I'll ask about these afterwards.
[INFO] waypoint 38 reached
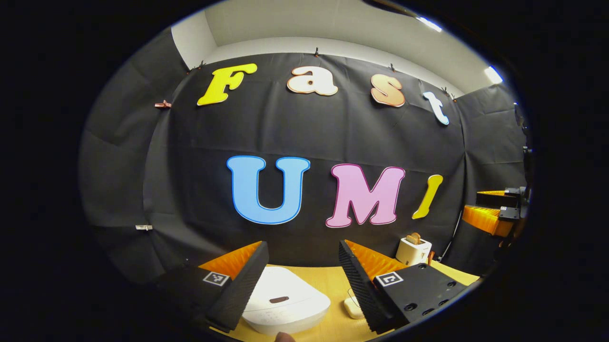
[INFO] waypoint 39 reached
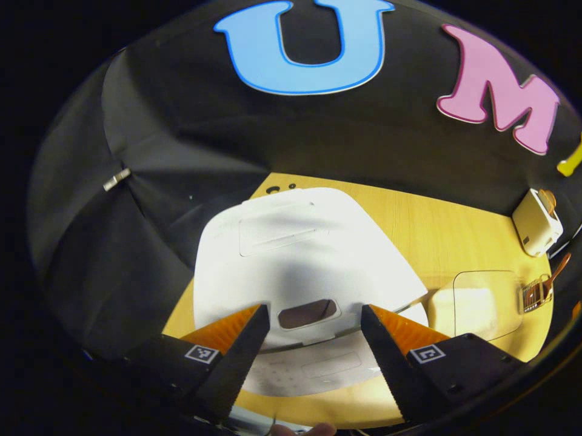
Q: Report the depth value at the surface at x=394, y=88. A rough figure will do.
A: 24 cm
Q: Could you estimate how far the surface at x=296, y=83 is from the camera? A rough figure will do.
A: 29 cm
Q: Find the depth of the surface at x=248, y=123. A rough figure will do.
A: 42 cm
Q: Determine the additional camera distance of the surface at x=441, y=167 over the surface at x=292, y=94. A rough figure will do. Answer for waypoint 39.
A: 6 cm
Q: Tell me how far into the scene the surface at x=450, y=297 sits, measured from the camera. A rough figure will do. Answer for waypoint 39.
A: 24 cm
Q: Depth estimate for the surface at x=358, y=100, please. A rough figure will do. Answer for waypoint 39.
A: 30 cm
